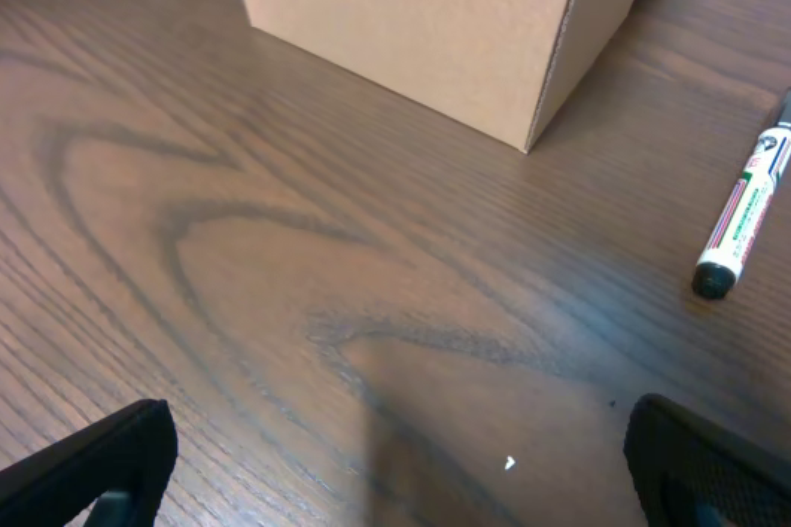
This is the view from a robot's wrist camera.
how far left-right is the marker at pixel 721,259 relative to the hand
Give it in centimetres. Return JSON. Count right as positive. -> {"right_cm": 13.0}
Are my finger tips less than 9 centimetres off from the box at pixel 486,52? Return JSON. -> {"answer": false}
How far forward must the end effector still travel before its fingertips come level with the marker at pixel 721,259? Give it in centimetres. Return JSON. -> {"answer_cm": 10.4}
